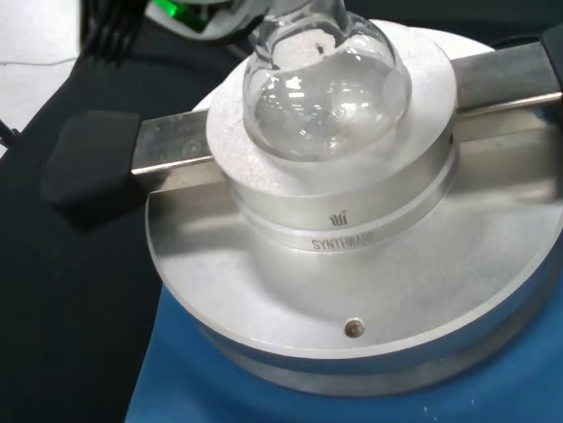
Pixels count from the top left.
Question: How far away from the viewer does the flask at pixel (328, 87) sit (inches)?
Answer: 6.7in

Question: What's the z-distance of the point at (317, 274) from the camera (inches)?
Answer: 7.3in

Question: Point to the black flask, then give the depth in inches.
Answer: not visible

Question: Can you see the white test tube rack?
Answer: no

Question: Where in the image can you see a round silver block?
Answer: (353, 263)

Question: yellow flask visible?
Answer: no

